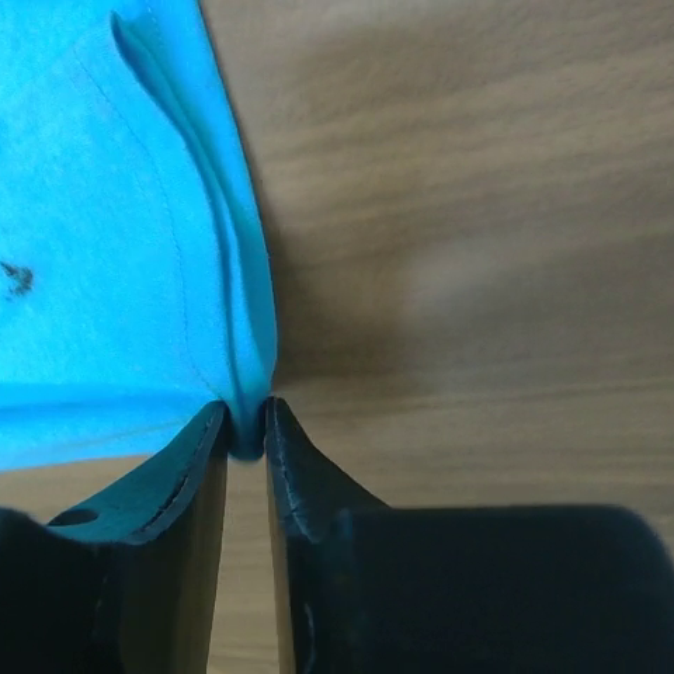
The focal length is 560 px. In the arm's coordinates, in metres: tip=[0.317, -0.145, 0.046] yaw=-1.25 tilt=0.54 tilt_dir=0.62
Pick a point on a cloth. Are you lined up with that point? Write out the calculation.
Cloth: pixel (42, 284)
Spot straight below the gripper: (255, 391)
Gap right in the image: about -0.065 m
Gap up in the image: about 0.030 m
Image right, in the arm's axes = (cos(yaw), sin(yaw)) = (cos(-1.25), sin(-1.25)) = (0.315, -0.949)
Image up, in the arm's axes = (-sin(yaw), cos(yaw)) = (0.949, 0.315)
Move = gap right * image right + gap up * image up = -0.065 * (0.315, -0.949) + 0.030 * (0.949, 0.315) = (0.008, 0.071) m
New position = tip + move = (0.317, -0.145) + (0.008, 0.071) = (0.325, -0.074) m
Length of the move = sqrt(0.008^2 + 0.071^2) = 0.071 m
Lined up (within 0.02 m)? 0.071 >= 0.02, so no
